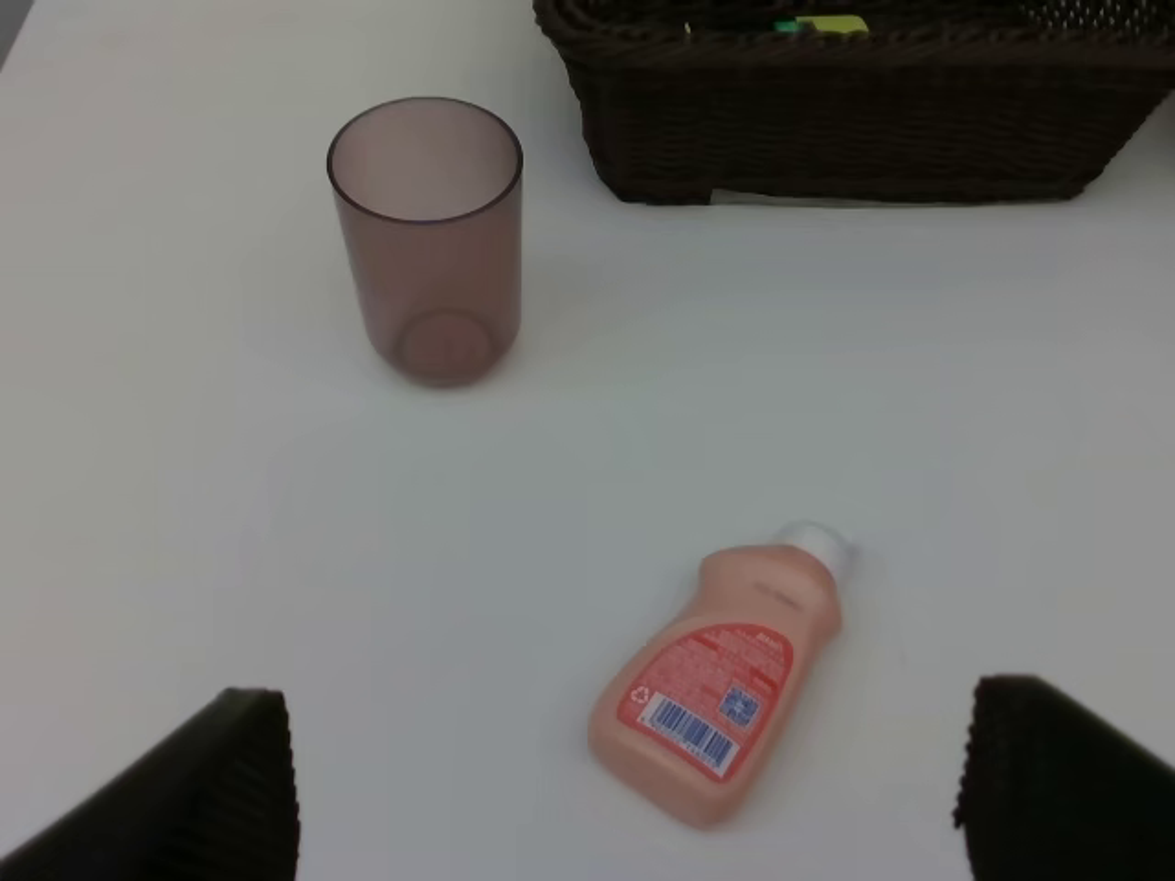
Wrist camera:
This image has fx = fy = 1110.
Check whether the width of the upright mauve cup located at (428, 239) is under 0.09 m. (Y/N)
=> Y
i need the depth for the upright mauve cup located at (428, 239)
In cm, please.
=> Roughly 38.4 cm.
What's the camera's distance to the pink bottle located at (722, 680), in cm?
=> Somewhere near 36.2 cm.
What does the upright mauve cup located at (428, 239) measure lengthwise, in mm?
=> Roughly 111 mm.
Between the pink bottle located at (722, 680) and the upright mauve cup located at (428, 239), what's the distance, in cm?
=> The distance is about 17.9 cm.
